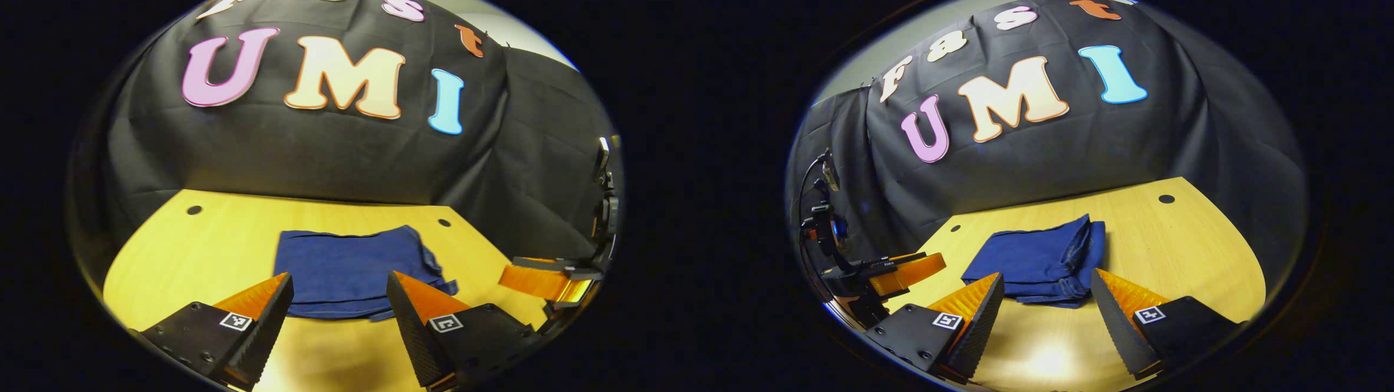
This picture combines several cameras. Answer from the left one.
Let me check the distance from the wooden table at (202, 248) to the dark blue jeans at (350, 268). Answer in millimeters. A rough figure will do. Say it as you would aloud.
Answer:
three hundred nineteen millimetres
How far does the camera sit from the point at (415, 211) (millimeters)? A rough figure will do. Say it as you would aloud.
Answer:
six hundred fifty millimetres
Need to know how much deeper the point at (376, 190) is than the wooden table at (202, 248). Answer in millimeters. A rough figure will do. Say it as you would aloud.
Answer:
three hundred twenty-three millimetres
